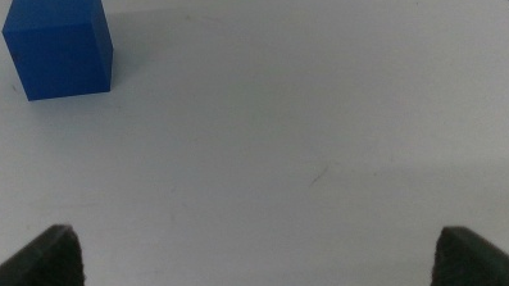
### my fingertips and the blue cube at (58, 39): how far apart? Roughly is fine.
approx. 26 centimeters

